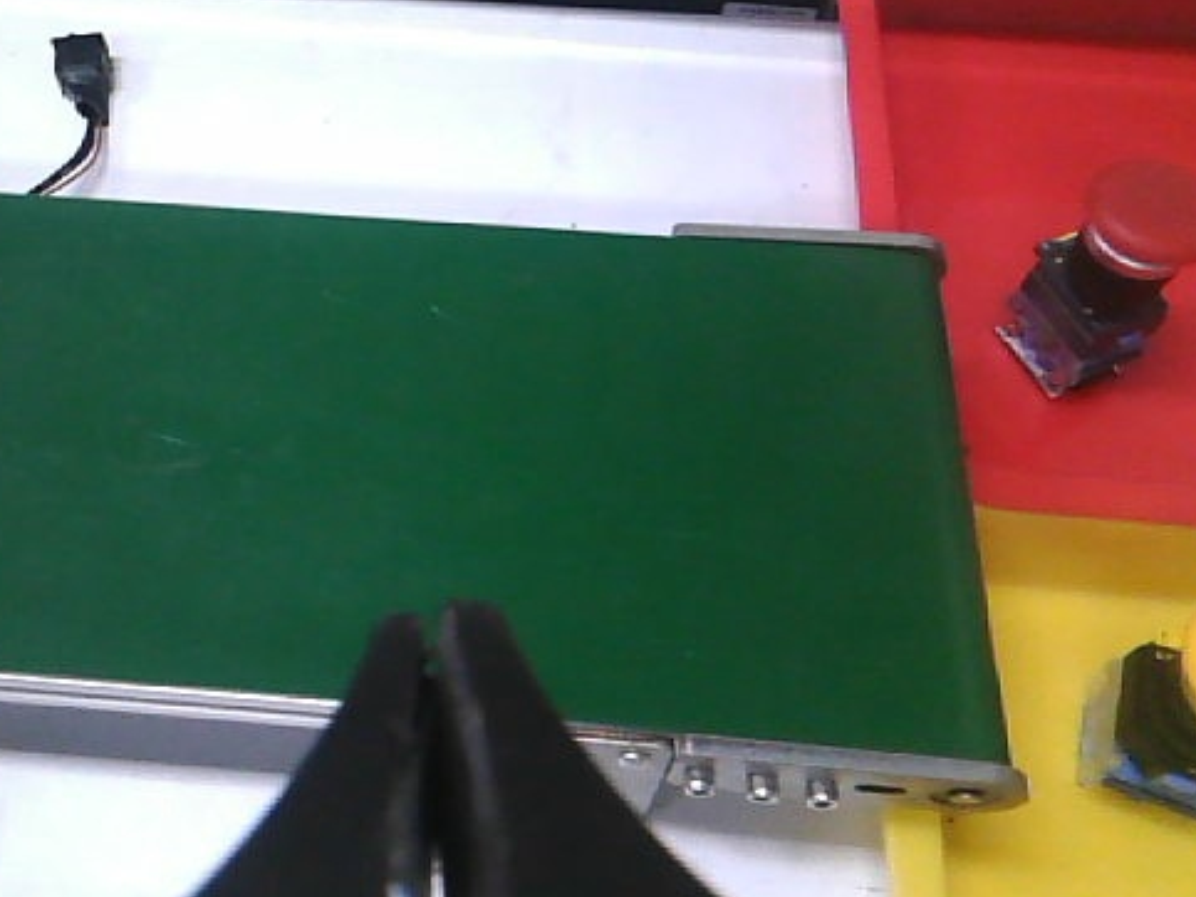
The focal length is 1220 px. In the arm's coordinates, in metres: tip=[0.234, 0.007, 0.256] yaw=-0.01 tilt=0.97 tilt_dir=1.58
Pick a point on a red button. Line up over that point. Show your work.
Red button: pixel (1157, 216)
Where the gripper would land: below the image
Gap right in the image ≈ 0.197 m
Gap up in the image ≈ 0.194 m
Image right, in the arm's axes = (cos(yaw), sin(yaw)) = (cos(-0.01), sin(-0.01)) = (1.000, -0.010)
Image up, in the arm's axes = (-sin(yaw), cos(yaw)) = (0.010, 1.000)
Move = gap right * image right + gap up * image up = 0.197 * (1.000, -0.010) + 0.194 * (0.010, 1.000) = (0.199, 0.192) m
New position = tip + move = (0.234, 0.007) + (0.199, 0.192) = (0.433, 0.199) m
Distance to move = sqrt(0.199^2 + 0.192^2) = 0.277 m
Lined up before moving (within 0.02 m)? 0.277 >= 0.02, so no
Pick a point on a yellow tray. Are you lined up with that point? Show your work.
Yellow tray: pixel (1085, 890)
Where the gripper would land: below the image
Gap right in the image ≈ 0.157 m
Gap up in the image ≈ 0.032 m
Image right, in the arm's axes = (cos(yaw), sin(yaw)) = (cos(-0.01), sin(-0.01)) = (1.000, -0.010)
Image up, in the arm's axes = (-sin(yaw), cos(yaw)) = (0.010, 1.000)
Move = gap right * image right + gap up * image up = 0.157 * (1.000, -0.010) + 0.032 * (0.010, 1.000) = (0.157, 0.030) m
New position = tip + move = (0.234, 0.007) + (0.157, 0.030) = (0.391, 0.037) m
Distance to move = sqrt(0.157^2 + 0.030^2) = 0.160 m
Lined up (within 0.02 m)? 0.160 >= 0.02, so no
